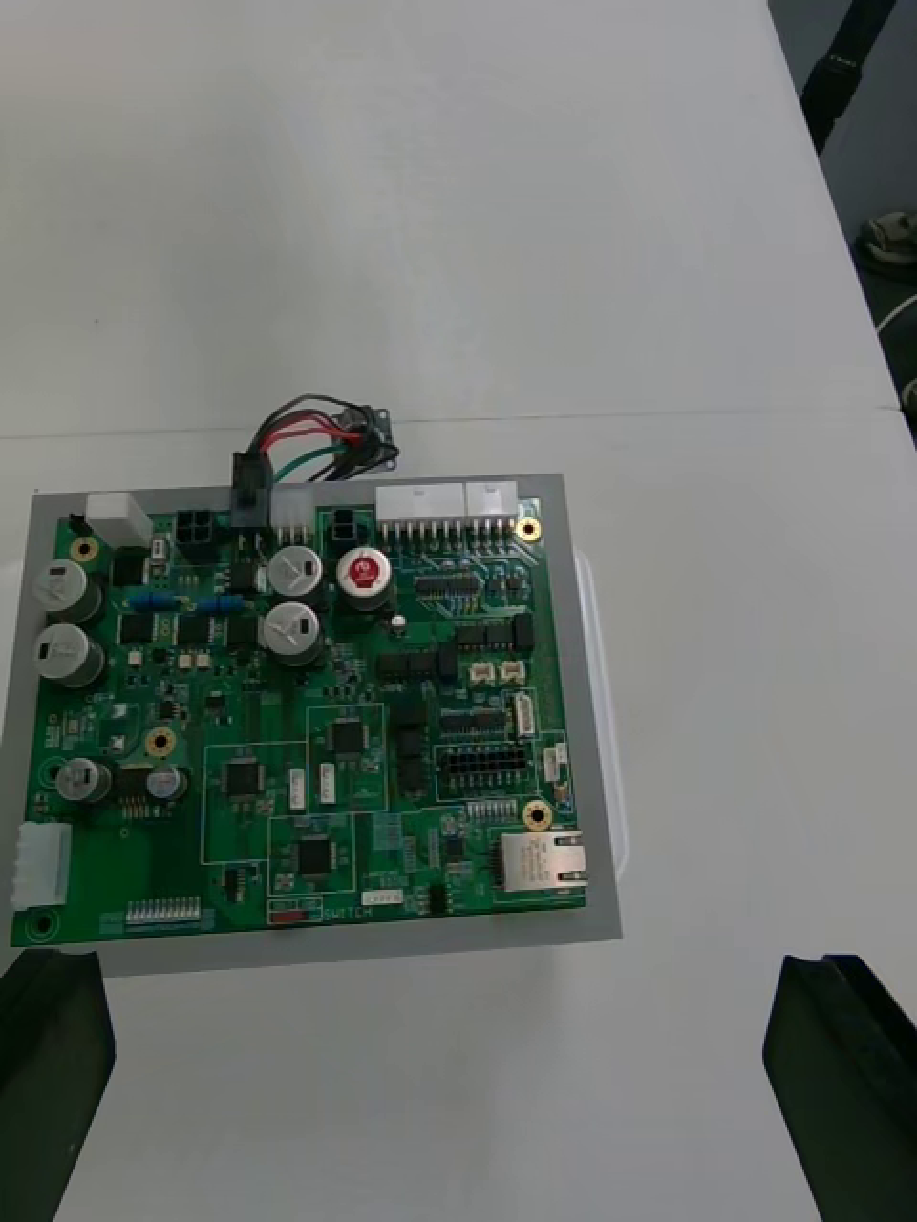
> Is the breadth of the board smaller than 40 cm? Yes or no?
yes
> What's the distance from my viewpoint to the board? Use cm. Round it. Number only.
25
